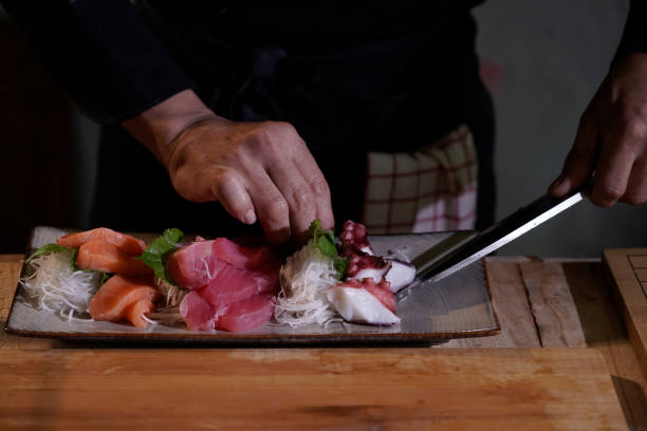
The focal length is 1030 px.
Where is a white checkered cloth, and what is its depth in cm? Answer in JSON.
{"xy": [423, 187], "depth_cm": 104.4}
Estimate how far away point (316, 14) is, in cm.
95.0
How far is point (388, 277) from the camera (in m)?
0.830
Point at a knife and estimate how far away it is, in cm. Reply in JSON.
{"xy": [495, 237], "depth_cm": 82.5}
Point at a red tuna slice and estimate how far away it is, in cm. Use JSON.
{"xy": [237, 283], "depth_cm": 82.3}
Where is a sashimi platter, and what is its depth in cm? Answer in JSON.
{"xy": [243, 287], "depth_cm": 81.9}
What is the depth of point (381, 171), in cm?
101.5
